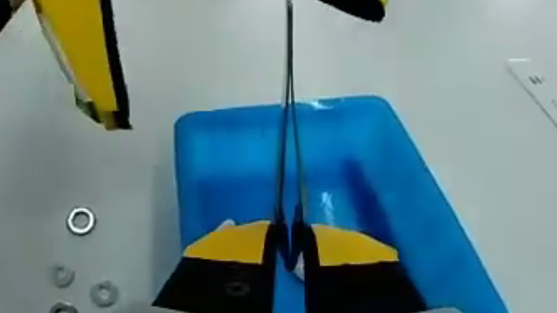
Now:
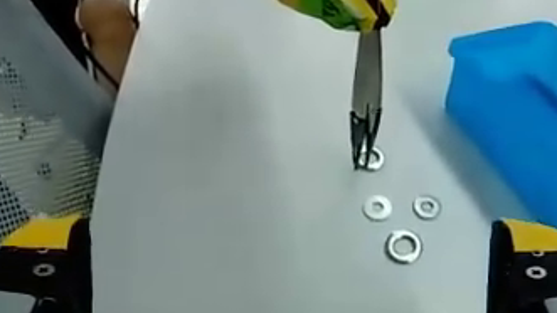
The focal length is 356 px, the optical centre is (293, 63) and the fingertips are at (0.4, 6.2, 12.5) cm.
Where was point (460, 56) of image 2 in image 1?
[180, 138]
